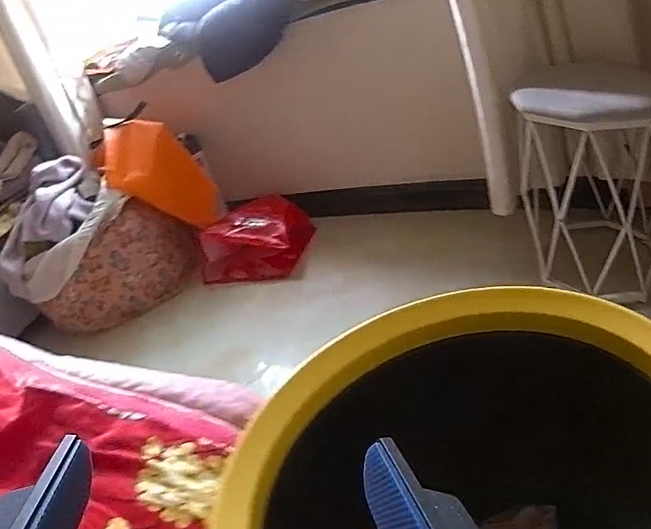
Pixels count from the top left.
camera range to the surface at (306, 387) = 28.3 centimeters
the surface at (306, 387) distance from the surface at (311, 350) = 88.3 centimeters
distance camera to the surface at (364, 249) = 146.5 centimeters
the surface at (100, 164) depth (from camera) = 152.8 centimeters
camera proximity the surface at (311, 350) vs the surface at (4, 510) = The surface at (4, 510)
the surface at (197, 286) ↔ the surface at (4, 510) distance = 153.0 centimeters
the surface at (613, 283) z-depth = 98.4 centimeters
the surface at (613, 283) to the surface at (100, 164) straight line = 153.8 centimeters
